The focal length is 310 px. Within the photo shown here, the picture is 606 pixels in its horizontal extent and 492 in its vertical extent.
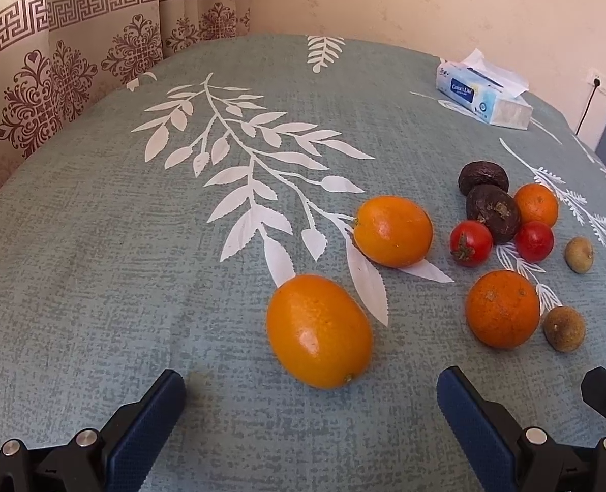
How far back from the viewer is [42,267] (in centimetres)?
13.6

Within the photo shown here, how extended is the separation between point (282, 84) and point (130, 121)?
0.589 ft

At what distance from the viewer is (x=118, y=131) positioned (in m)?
0.244

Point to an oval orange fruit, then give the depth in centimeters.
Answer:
[319,331], 10.0 centimeters

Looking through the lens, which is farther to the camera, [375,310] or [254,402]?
[375,310]

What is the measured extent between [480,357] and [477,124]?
31.0 cm

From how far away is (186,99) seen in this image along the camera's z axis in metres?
0.293

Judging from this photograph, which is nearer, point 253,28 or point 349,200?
point 349,200

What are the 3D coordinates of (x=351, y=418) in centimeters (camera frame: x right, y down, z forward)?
(1.9, 6.6, 10.6)

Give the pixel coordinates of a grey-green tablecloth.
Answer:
(111, 262)

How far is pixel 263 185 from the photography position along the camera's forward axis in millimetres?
206

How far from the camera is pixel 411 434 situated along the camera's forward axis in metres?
0.102

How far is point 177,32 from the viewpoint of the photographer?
47.7 cm

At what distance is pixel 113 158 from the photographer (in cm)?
21.4

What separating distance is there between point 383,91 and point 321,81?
3.07 inches

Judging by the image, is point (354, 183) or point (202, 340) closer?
point (202, 340)

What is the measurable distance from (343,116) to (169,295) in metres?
0.234

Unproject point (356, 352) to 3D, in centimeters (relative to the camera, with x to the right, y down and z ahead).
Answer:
(1.8, 3.6, 10.1)

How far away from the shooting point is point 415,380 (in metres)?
0.118
